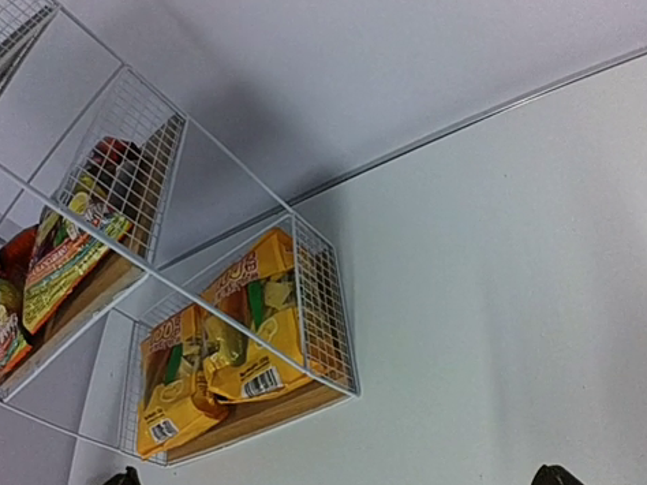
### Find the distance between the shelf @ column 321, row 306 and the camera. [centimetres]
Around 47.7 centimetres.

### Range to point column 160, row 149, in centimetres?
Close to 39.2 centimetres.

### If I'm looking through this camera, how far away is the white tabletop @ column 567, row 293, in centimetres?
About 35.8 centimetres.

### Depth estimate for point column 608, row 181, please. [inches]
I'd estimate 15.1 inches.

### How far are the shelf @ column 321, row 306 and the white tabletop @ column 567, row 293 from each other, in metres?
About 0.241 metres.

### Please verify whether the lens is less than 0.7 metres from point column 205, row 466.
Yes

